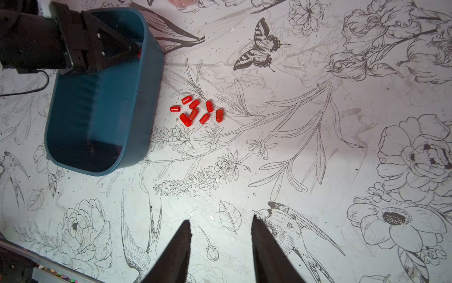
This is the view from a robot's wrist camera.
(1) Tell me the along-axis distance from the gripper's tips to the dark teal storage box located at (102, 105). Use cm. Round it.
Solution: Something like 25 centimetres.
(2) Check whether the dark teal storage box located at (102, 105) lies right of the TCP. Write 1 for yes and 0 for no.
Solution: 0
